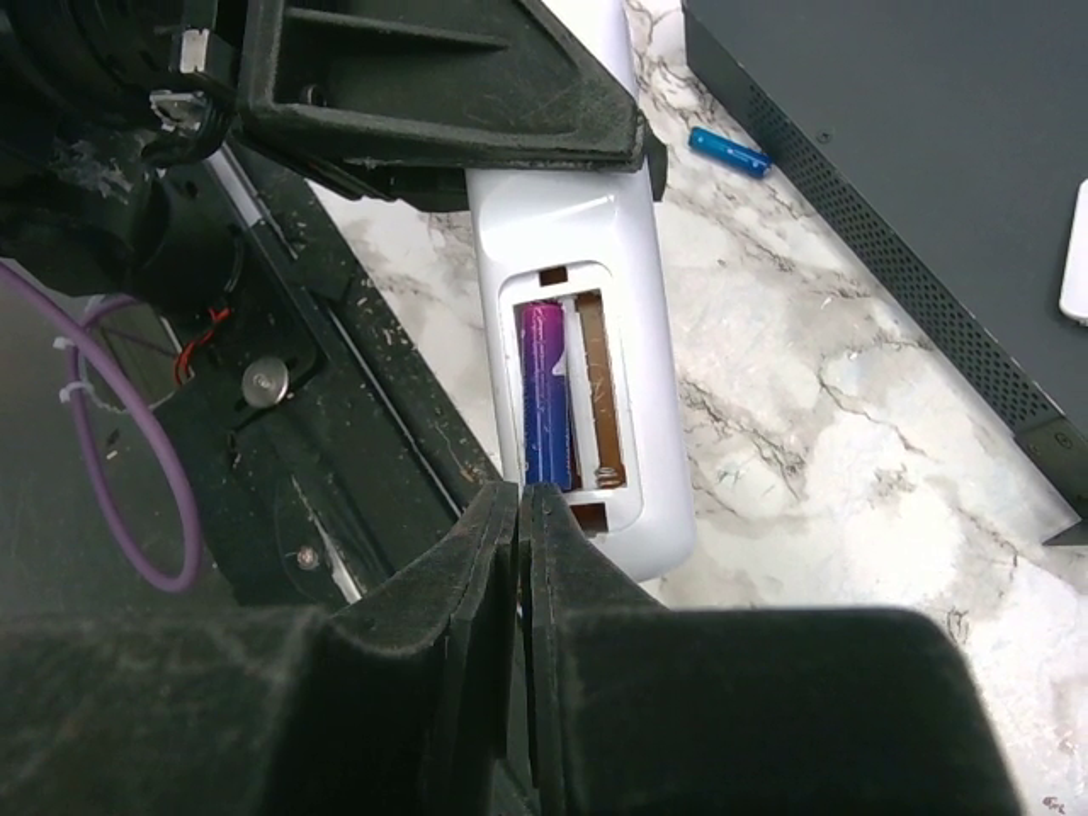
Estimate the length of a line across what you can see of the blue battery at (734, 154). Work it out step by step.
Physical size ≈ 4.3 cm
Endpoints: (690, 136), (768, 169)
Apparent size = sqrt((768 - 690)^2 + (169 - 136)^2) = 85 px
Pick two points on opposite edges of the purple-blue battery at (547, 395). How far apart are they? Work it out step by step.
Physical size ≈ 1.0 cm
Endpoints: (523, 397), (568, 395)
Apparent size = sqrt((568 - 523)^2 + (397 - 395)^2) = 45 px
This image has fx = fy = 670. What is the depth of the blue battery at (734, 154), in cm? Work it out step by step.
Depth = focal length * physical size / apparent size = 670 * 4.3 / 85 = 33.9 cm
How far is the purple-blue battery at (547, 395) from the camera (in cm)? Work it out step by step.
Depth = focal length * physical size / apparent size = 670 * 1.0 / 45 = 14.9 cm
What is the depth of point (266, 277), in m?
0.386
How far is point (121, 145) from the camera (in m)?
0.284
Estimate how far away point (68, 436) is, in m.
0.404
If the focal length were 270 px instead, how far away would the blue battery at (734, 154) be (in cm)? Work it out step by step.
Depth = focal length * physical size / apparent size = 270 * 4.3 / 85 = 13.7 cm
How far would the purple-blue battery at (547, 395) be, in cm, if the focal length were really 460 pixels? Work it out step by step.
Depth = focal length * physical size / apparent size = 460 * 1.0 / 45 = 10.2 cm
